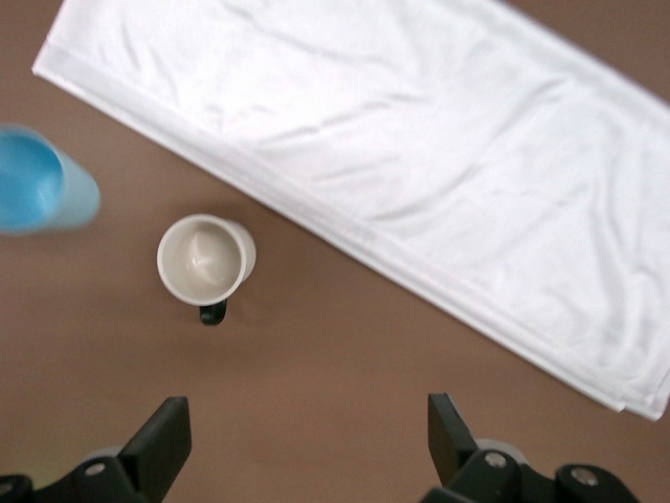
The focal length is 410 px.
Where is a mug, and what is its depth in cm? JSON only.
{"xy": [205, 259], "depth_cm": 50.8}
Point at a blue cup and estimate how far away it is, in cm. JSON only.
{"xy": [49, 193], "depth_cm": 48.2}
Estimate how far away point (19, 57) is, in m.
0.490
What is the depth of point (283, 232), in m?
0.507
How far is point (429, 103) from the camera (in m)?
0.497
